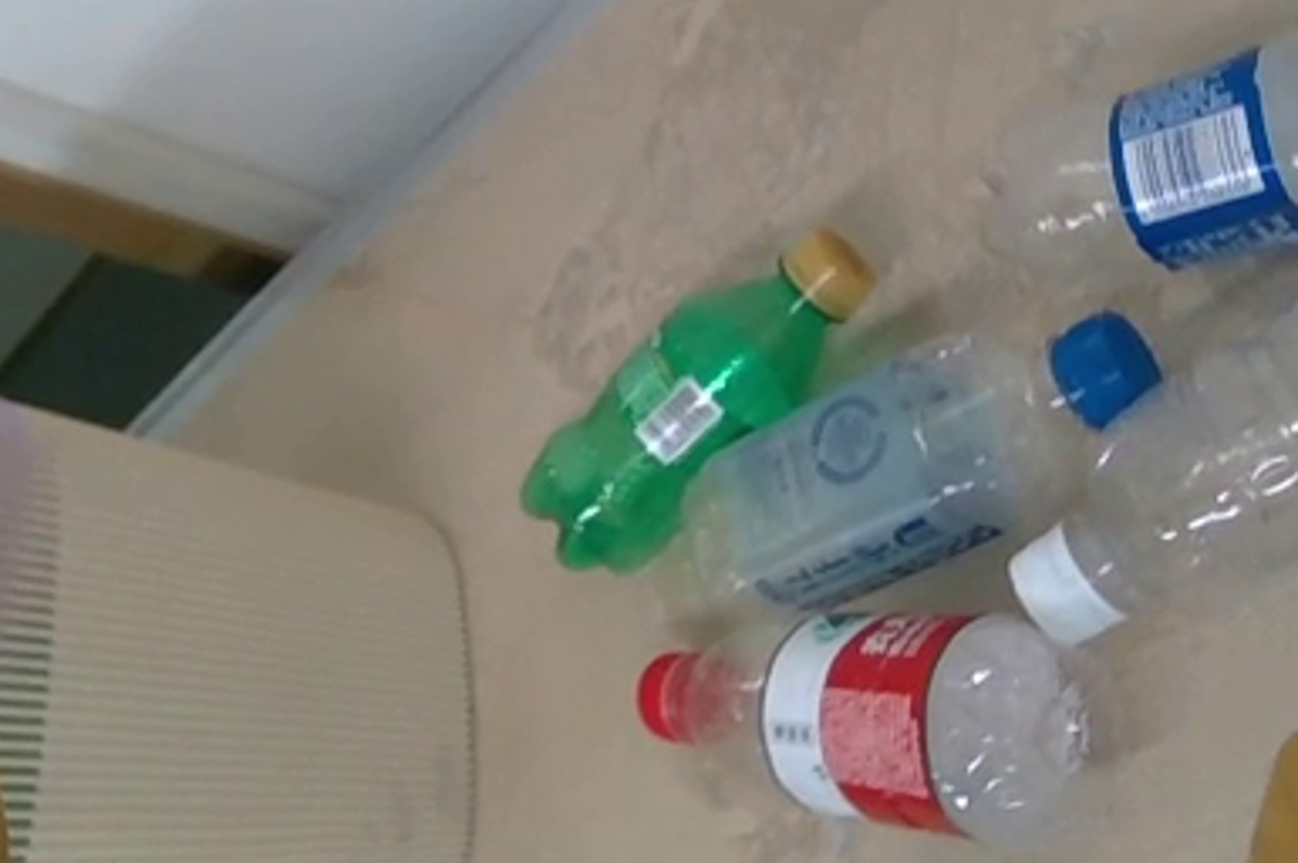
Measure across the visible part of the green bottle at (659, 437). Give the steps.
Actual span ≈ 16.0 cm
Opposite edges: (557, 543), (848, 243)
Span in the image = sqrt((848 - 557)^2 + (543 - 243)^2) = 418 px
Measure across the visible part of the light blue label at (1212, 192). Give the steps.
Actual span ≈ 5.2 cm
Opposite edges: (1173, 80), (1234, 255)
Span in the image = sqrt((1234 - 1173)^2 + (255 - 80)^2) = 185 px
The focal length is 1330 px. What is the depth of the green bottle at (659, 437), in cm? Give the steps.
Distance from the camera = focal length * actual span / span in the image = 1330 * 16.0 / 418 = 50.9 cm
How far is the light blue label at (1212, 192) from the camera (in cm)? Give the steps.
Distance from the camera = focal length * actual span / span in the image = 1330 * 5.2 / 185 = 37.4 cm
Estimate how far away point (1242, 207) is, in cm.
35.2
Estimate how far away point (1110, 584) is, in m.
0.356
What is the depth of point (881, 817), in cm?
37.5
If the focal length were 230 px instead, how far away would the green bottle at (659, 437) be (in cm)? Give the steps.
Distance from the camera = focal length * actual span / span in the image = 230 * 16.0 / 418 = 8.8 cm
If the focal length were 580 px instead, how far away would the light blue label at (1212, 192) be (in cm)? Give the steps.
Distance from the camera = focal length * actual span / span in the image = 580 * 5.2 / 185 = 16.3 cm
